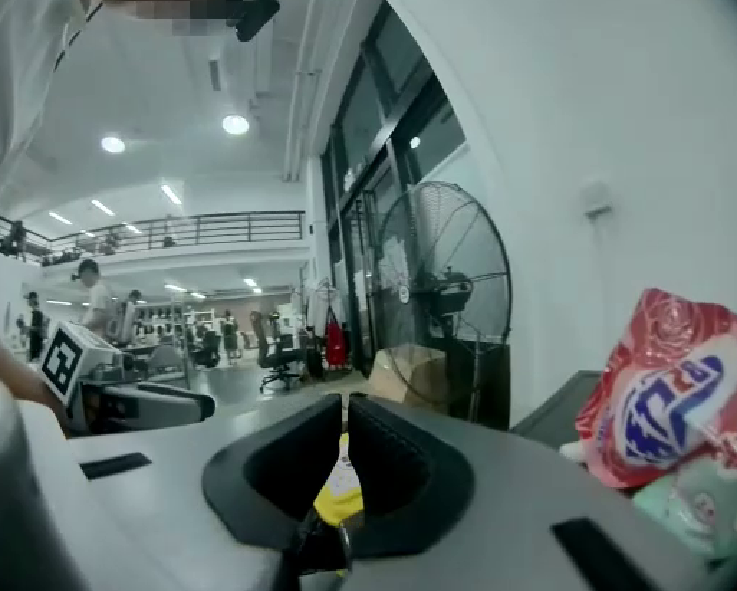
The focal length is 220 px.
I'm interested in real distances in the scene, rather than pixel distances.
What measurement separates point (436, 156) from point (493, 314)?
53.39 inches

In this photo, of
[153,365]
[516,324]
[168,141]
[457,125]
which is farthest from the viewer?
[168,141]

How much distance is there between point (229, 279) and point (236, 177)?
290.3 centimetres

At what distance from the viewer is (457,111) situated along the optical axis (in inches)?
32.38

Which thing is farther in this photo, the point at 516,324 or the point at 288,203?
the point at 288,203

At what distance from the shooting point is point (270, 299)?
216.36 inches

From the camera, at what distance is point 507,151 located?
0.679 meters

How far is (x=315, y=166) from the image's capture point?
469.8 cm

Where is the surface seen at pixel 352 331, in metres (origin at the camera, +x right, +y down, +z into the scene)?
(-0.246, 0.570, 3.431)

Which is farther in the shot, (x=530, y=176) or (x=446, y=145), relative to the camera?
(x=446, y=145)

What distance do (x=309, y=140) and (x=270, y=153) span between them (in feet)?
4.215

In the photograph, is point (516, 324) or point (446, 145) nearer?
point (516, 324)

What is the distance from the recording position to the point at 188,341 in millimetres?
4266

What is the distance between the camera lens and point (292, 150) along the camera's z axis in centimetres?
455.7

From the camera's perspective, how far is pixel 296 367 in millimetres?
3565

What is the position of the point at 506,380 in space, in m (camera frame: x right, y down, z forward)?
(0.800, 0.491, 1.129)

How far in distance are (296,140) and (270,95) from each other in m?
1.196

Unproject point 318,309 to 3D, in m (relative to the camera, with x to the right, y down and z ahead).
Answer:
(-0.783, 0.230, 3.359)

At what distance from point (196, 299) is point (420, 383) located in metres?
5.810

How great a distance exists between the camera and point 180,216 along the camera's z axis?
4.356 meters

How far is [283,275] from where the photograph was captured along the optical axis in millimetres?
5707

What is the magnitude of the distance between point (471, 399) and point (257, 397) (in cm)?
276.6

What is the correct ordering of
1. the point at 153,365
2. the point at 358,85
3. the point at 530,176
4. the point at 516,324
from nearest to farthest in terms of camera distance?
1. the point at 530,176
2. the point at 516,324
3. the point at 153,365
4. the point at 358,85
